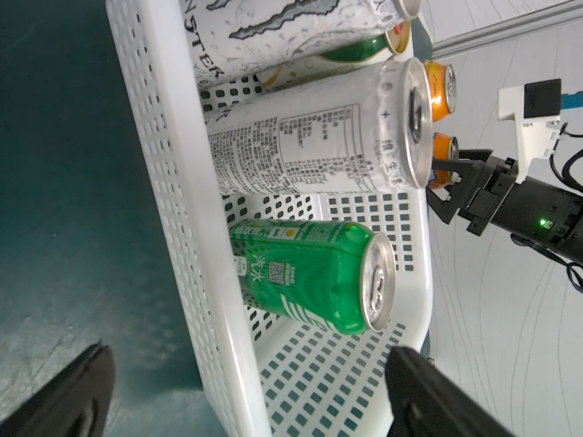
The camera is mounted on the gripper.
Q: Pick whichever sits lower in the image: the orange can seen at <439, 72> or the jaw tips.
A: In the image, the jaw tips appear lower than the orange can seen at <439, 72>.
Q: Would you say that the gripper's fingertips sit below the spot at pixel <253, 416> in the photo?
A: No.
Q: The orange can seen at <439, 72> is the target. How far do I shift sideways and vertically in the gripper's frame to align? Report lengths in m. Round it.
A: You'd move 0.21 metres to the right and 0.05 metres up.
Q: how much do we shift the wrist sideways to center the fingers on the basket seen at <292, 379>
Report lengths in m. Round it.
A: 0.03 metres to the right or so.
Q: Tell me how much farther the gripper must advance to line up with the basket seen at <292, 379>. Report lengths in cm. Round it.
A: Looks like 9 centimetres.
